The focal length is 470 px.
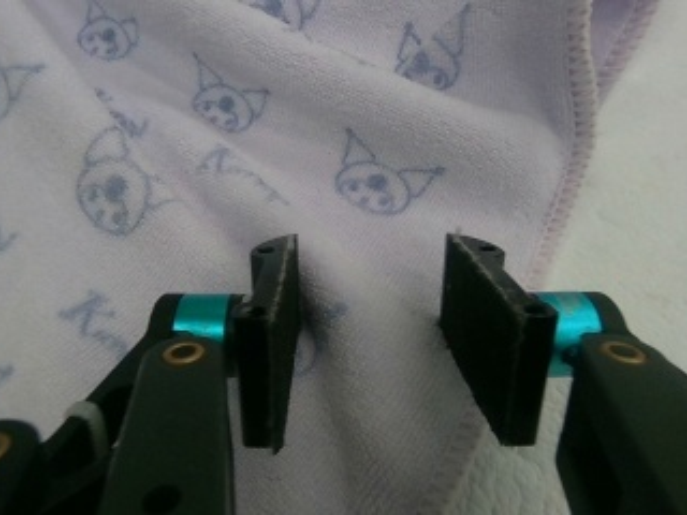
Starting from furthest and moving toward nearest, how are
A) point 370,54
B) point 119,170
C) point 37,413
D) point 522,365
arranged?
point 370,54 > point 119,170 > point 37,413 > point 522,365

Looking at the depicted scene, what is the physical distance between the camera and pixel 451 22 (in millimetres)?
138

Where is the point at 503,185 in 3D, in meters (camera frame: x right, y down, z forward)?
(0.037, -0.017, 0.110)

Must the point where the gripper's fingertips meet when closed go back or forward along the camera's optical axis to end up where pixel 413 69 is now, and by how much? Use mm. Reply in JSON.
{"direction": "forward", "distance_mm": 22}

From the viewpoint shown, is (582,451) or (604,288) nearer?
(582,451)

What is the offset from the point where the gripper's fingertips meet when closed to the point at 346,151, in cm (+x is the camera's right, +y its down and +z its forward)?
(-0.3, -3.4, 0.9)

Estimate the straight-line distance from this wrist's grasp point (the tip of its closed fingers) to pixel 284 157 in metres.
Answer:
0.04

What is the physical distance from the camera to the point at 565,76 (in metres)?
0.12

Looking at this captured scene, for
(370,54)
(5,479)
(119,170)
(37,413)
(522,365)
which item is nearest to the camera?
(5,479)

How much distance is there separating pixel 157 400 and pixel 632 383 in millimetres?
60

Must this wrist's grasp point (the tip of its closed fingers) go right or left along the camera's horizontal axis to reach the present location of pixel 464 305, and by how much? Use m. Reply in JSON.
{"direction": "right", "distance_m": 0.018}

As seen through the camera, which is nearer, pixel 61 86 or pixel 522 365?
pixel 522 365

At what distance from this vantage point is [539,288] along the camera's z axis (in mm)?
99

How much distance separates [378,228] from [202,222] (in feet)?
0.14

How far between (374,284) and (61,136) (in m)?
0.10

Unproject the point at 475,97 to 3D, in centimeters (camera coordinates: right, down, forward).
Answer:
(3.5, -4.2, 12.5)

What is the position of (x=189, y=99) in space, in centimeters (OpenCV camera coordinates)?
(-4.5, -4.7, 13.6)

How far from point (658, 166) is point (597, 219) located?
30mm

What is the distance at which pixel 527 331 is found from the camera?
0.222ft

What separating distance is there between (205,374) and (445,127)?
83 mm

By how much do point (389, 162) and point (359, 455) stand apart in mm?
70

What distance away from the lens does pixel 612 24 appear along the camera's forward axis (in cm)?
15.2

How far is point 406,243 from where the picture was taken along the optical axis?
107 millimetres

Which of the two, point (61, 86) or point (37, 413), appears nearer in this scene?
point (37, 413)

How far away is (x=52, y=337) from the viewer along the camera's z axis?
0.10 m

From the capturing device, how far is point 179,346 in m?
0.07

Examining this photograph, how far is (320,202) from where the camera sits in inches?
4.53
